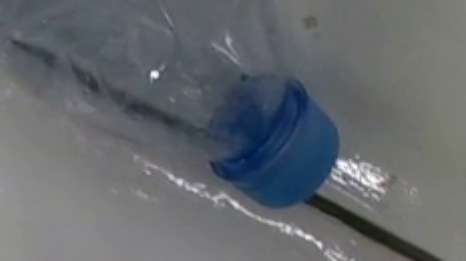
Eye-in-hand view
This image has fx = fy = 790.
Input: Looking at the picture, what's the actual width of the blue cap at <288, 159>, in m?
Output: 0.037
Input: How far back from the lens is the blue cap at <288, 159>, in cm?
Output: 21.1
